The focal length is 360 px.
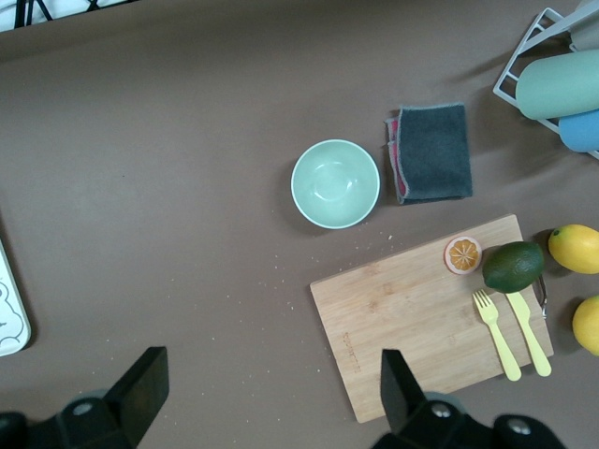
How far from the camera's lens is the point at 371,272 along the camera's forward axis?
54.4 centimetres

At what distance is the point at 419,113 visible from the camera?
0.526 metres

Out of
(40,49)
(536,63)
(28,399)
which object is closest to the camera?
(536,63)

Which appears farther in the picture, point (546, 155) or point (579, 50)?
point (546, 155)

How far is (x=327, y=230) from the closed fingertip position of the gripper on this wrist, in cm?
39.3

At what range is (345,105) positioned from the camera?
1.751ft

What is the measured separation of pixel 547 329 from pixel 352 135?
1.450 feet

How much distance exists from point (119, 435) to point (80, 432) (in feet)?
0.047

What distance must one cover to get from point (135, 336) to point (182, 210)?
209 mm

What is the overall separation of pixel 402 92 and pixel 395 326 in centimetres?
35.4

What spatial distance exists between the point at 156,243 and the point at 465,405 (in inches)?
21.80

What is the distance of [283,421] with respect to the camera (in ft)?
1.894

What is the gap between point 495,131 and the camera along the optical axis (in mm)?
545

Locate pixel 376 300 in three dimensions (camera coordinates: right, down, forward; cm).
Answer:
(11.3, 11.3, 54.8)

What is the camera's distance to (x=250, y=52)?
52.3cm

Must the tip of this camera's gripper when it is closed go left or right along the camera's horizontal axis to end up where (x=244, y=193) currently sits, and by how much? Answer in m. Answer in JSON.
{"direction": "left", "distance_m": 0.074}

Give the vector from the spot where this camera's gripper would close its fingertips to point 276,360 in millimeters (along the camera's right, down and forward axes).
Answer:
(-29, 151, 403)

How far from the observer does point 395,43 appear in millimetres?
528

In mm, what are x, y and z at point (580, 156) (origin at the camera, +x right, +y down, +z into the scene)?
(430, -107, 553)

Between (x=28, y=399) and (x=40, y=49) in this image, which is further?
(x=28, y=399)

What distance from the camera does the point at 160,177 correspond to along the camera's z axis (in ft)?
1.752

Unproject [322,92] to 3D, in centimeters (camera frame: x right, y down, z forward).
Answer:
(3.0, -19.7, 53.1)

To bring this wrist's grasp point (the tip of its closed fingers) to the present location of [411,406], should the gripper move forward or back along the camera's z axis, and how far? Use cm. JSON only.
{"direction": "back", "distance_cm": 5.1}

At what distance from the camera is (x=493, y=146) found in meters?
0.547

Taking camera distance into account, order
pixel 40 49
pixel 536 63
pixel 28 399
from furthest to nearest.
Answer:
pixel 28 399
pixel 40 49
pixel 536 63

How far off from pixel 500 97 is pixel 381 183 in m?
0.221

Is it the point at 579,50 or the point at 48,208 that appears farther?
the point at 48,208
